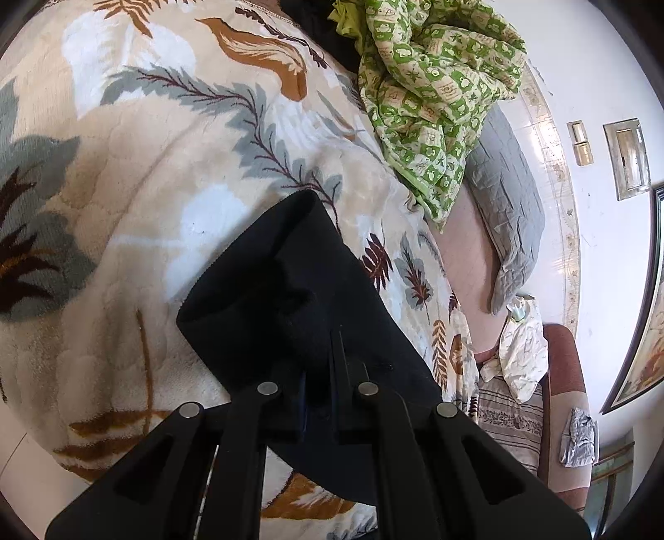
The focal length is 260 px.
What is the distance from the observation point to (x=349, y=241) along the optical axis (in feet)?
0.72

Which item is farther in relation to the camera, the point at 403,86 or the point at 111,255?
the point at 403,86

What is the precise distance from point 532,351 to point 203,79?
115.3 cm

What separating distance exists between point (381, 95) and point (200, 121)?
43.0cm

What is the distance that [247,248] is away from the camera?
0.428 ft

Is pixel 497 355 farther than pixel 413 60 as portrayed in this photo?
Yes

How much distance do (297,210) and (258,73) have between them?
0.447 feet

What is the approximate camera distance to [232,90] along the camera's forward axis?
0.14m

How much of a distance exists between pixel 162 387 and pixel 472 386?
3.018ft

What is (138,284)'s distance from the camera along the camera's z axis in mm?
88

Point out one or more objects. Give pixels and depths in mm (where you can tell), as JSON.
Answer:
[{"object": "black pants", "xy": [291, 291]}, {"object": "green patterned cloth", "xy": [436, 96], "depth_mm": 328}, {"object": "leaf-print blanket", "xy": [125, 166], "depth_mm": 89}]

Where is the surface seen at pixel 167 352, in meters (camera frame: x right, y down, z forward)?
(-0.067, 0.036, 0.095)

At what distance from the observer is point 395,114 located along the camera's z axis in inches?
16.30

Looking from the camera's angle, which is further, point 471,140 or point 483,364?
point 483,364

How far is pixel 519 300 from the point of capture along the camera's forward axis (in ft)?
2.31

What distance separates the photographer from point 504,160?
0.49 metres

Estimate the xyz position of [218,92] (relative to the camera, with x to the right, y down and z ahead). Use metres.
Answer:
(-0.071, -0.126, 0.138)

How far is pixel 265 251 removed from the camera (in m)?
0.14
